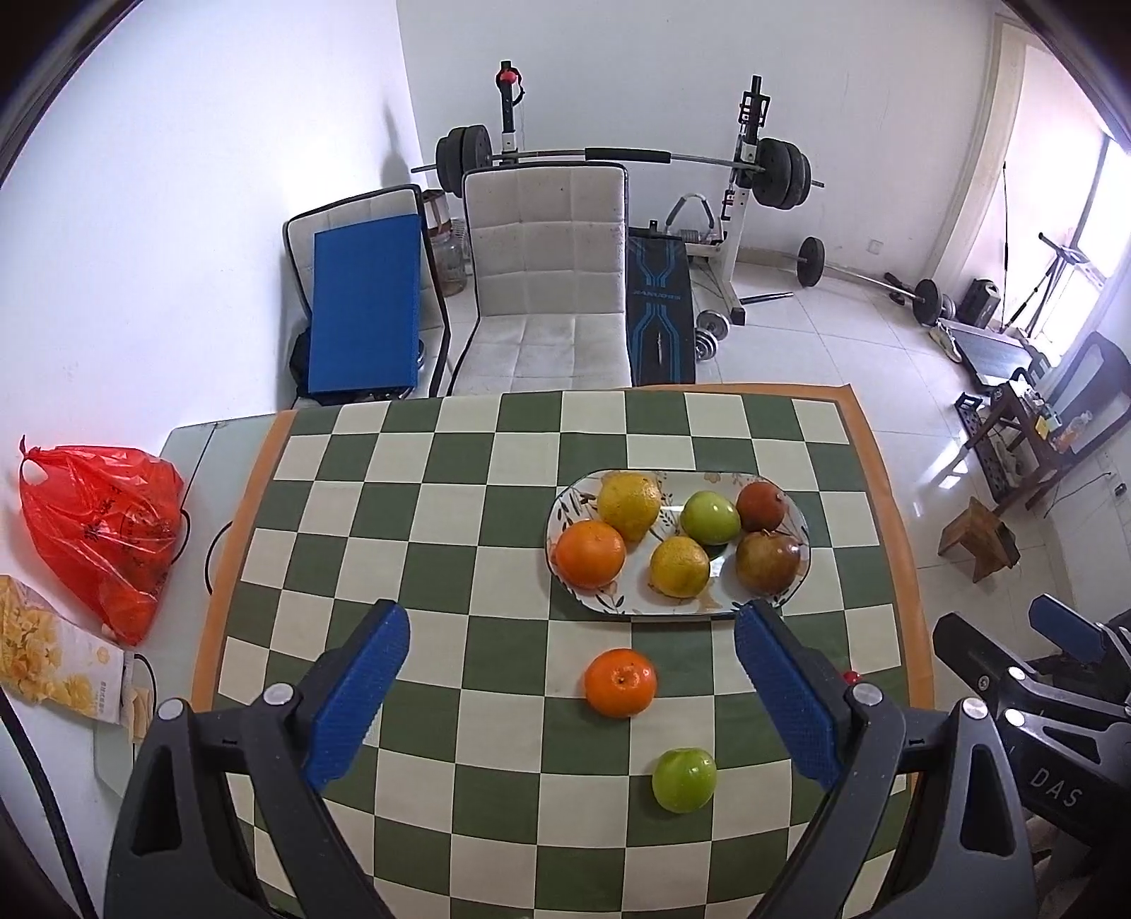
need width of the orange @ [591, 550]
6.1 centimeters
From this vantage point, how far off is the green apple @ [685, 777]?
27.8 centimeters
